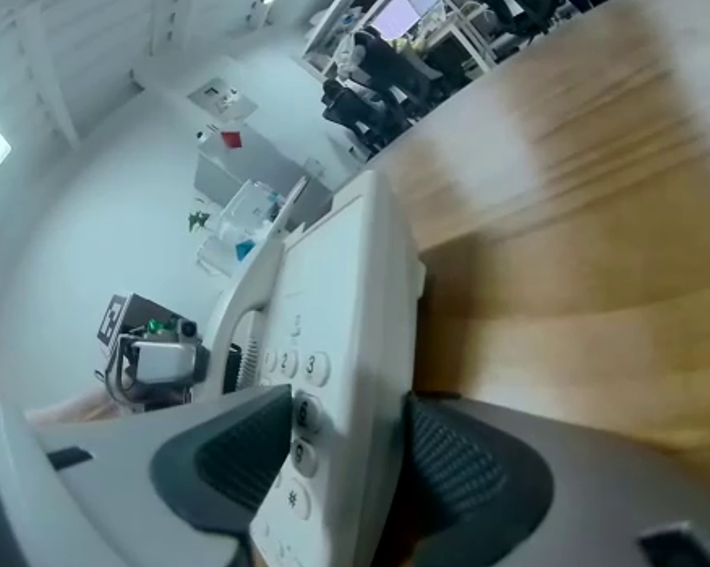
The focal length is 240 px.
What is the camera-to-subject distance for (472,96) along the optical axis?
243mm

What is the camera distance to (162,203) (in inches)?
66.76

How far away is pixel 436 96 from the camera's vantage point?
5.583 ft

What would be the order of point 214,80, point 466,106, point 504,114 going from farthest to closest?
point 214,80 → point 466,106 → point 504,114

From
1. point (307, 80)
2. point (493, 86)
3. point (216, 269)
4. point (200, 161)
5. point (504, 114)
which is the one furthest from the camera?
point (307, 80)

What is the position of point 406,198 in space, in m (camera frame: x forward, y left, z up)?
(0.238, -0.052, 0.086)

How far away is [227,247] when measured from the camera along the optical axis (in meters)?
1.254

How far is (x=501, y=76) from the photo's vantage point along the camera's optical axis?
0.208m

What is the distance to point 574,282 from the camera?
80 mm

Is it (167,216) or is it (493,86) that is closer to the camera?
(493,86)

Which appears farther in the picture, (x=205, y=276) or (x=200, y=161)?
(x=205, y=276)

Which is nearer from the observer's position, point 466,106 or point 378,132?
point 466,106

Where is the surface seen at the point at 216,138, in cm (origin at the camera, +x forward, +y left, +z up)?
(148.6, 102.6, 107.0)

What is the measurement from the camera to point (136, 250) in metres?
1.562

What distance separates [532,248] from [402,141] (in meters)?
0.323

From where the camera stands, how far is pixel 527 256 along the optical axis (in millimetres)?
104

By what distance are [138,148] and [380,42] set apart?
2.222m

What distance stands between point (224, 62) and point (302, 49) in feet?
4.850

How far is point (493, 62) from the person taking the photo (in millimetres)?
1819

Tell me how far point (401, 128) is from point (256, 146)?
5.618 ft

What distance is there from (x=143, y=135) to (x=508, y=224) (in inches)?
111.53

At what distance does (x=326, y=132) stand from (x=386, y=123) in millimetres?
727

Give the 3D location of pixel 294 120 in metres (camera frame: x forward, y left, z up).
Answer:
(2.347, 0.670, 1.809)
